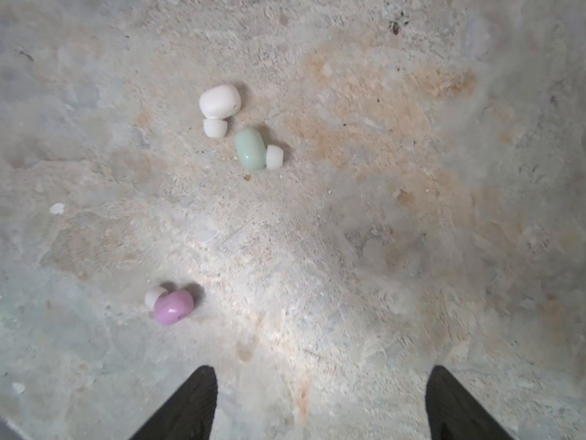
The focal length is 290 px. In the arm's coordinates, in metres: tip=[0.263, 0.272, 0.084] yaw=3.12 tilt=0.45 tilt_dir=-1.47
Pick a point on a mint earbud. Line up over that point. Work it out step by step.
Mint earbud: at (250, 150)
Where the gripper would land: (326, 304)
Error right in the image ≈ -0.040 m
Error up in the image ≈ 0.079 m
Image right, in the arm's axes = (cos(yaw), sin(yaw)) = (cos(3.12), sin(3.12)) = (-1.000, 0.022)
Image up, in the arm's axes = (-sin(yaw), cos(yaw)) = (-0.022, -1.000)
Move = error right · image right + error up · image up = -0.040 · (-1.000, 0.022) + 0.079 · (-0.022, -1.000) = (0.038, -0.080) m
Target = tip + move = (0.263, 0.272) + (0.038, -0.080) = (0.301, 0.192) m
Length of the move = √(0.038² + (-0.080)²) = 0.089 m
Lined up already (within 0.02 m)? 0.089 ≥ 0.02, so no
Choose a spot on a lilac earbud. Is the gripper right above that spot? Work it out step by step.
Lilac earbud: at (172, 306)
Where the gripper would land: (326, 304)
Error right in the image ≈ -0.084 m
Error up in the image ≈ 0.001 m
Image right, in the arm's axes = (cos(yaw), sin(yaw)) = (cos(3.12), sin(3.12)) = (-1.000, 0.022)
Image up, in the arm's axes = (-sin(yaw), cos(yaw)) = (-0.022, -1.000)
Move = error right · image right + error up · image up = -0.084 · (-1.000, 0.022) + 0.001 · (-0.022, -1.000) = (0.084, -0.003) m
Target = tip + move = (0.263, 0.272) + (0.084, -0.003) = (0.347, 0.269) m
Length of the move = √(0.084² + (-0.003)²) = 0.084 m
Lined up (within 0.02 m)? 0.084 ≥ 0.02, so no
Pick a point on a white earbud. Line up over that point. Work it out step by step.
White earbud: at (220, 102)
Where the gripper would land: (326, 304)
Error right in the image ≈ -0.056 m
Error up in the image ≈ 0.103 m
Image right, in the arm's axes = (cos(yaw), sin(yaw)) = (cos(3.12), sin(3.12)) = (-1.000, 0.022)
Image up, in the arm's axes = (-sin(yaw), cos(yaw)) = (-0.022, -1.000)
Move = error right · image right + error up · image up = -0.056 · (-1.000, 0.022) + 0.103 · (-0.022, -1.000) = (0.054, -0.104) m
Target = tip + move = (0.263, 0.272) + (0.054, -0.104) = (0.317, 0.168) m
Length of the move = √(0.054² + (-0.104)²) = 0.117 m
Lined up already (within 0.02 m)? 0.117 ≥ 0.02, so no
